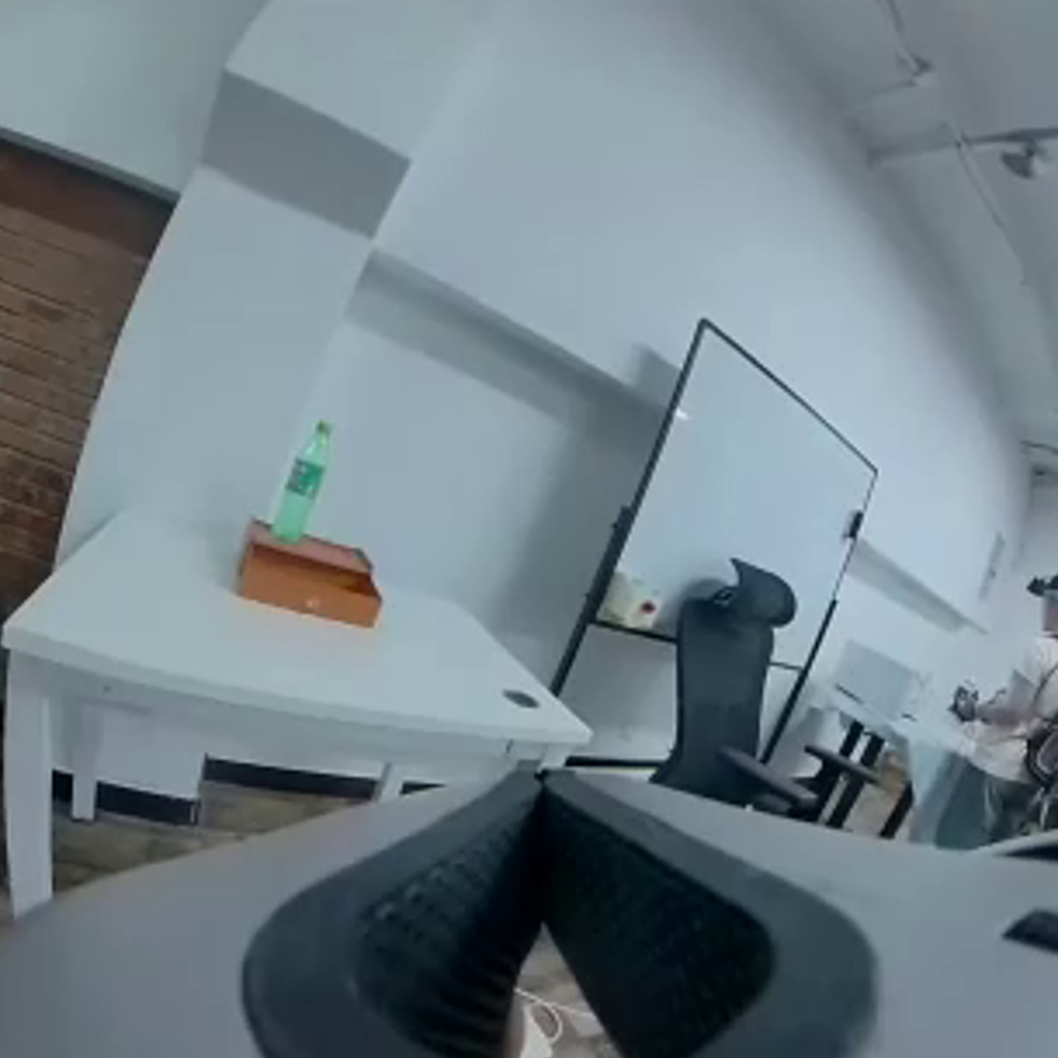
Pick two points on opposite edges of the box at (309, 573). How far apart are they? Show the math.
Actual size ≈ 25.0 cm
Opposite edges: (245, 557), (376, 590)
Apparent size = √((376 - 245)² + (590 - 557)²) = 135 px
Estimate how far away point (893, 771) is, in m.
3.216
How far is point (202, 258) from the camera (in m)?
0.887
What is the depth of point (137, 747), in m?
1.001
